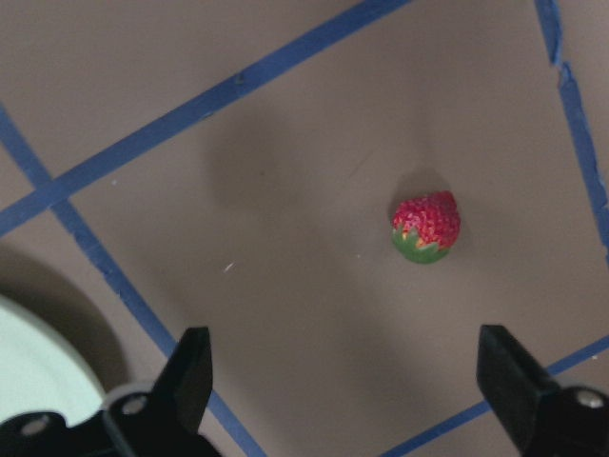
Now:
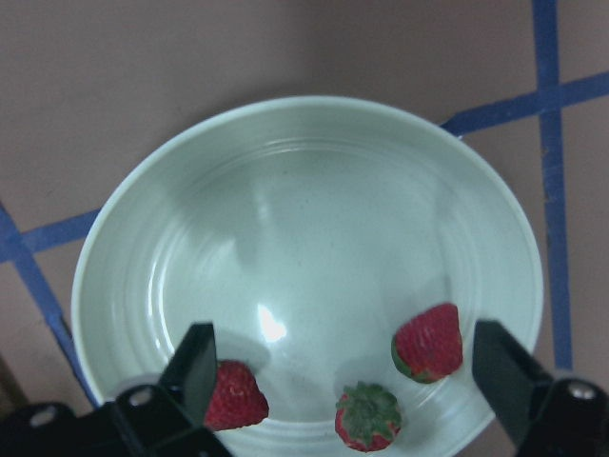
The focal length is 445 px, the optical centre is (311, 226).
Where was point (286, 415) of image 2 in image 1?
out of view
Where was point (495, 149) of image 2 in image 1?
[23, 249]
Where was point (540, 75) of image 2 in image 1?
[24, 180]
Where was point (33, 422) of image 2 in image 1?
on the gripper
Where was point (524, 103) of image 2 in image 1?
[24, 205]
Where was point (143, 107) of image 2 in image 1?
out of view
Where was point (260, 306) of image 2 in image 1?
out of view
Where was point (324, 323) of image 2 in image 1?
out of view
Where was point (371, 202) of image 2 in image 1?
out of view
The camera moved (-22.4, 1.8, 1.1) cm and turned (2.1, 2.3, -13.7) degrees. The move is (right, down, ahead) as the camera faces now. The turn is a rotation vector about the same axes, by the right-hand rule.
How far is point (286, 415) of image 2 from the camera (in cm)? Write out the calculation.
Same point in image 1: out of view, so can't triangulate
Depth ≈ 22.5 cm
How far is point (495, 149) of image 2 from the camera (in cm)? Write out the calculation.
Same point in image 1: (23, 249)
Lens distortion: small
Corrected for the turn = (23, 249) rotated by (-2.1, -2.3, 13.7) degrees = (-2, 193)
Shift in x = -2 - 495 = -497 px
Pixels from centre = -2 - 311 = -313 px
Depth = (focal length × move right - pixels from centre × move ahead) / shift = (445 × (-22.4) - (-313) × 1.1) / (-497) = (-9968 - (-344.3)) / (-497) = -9623.7 / (-497) = 19.4 cm
